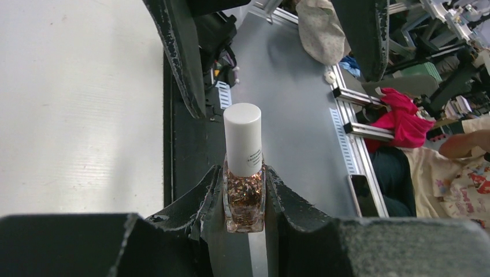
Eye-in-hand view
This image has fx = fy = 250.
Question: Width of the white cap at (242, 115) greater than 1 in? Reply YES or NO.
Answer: NO.

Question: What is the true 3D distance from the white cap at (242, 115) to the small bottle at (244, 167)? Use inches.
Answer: 1 in

